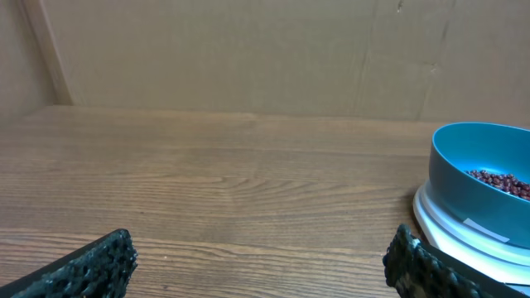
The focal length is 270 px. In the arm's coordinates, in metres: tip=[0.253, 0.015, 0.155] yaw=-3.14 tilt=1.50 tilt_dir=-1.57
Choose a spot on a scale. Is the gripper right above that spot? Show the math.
Scale: pixel (462, 239)
Going straight down, the gripper lands: below the picture
Error right in the picture: about 0.208 m
Error up in the picture: about 0.129 m
Picture right, in the arm's axes = (cos(yaw), sin(yaw)) = (cos(-3.14), sin(-3.14)) = (-1.000, -0.002)
Picture up, in the arm's axes = (-sin(yaw), cos(yaw)) = (0.002, -1.000)
Move = error right * picture right + error up * picture up = 0.208 * (-1.000, -0.002) + 0.129 * (0.002, -1.000) = (-0.208, -0.129) m
New position = tip + move = (0.253, 0.015) + (-0.208, -0.129) = (0.045, -0.114) m
Distance to move = sqrt((-0.208)^2 + (-0.129)^2) = 0.245 m
Lined up (within 0.02 m)? 0.245 >= 0.02, so no
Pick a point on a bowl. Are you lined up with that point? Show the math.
Bowl: pixel (479, 146)
Going straight down, the gripper lands: below the picture
Error right in the picture: about 0.283 m
Error up in the picture: about 0.244 m
Picture right, in the arm's axes = (cos(yaw), sin(yaw)) = (cos(-3.14), sin(-3.14)) = (-1.000, -0.002)
Picture up, in the arm's axes = (-sin(yaw), cos(yaw)) = (0.002, -1.000)
Move = error right * picture right + error up * picture up = 0.283 * (-1.000, -0.002) + 0.244 * (0.002, -1.000) = (-0.283, -0.245) m
New position = tip + move = (0.253, 0.015) + (-0.283, -0.245) = (-0.030, -0.230) m
Distance to move = sqrt((-0.283)^2 + (-0.245)^2) = 0.374 m
Lined up (within 0.02 m)? 0.374 >= 0.02, so no
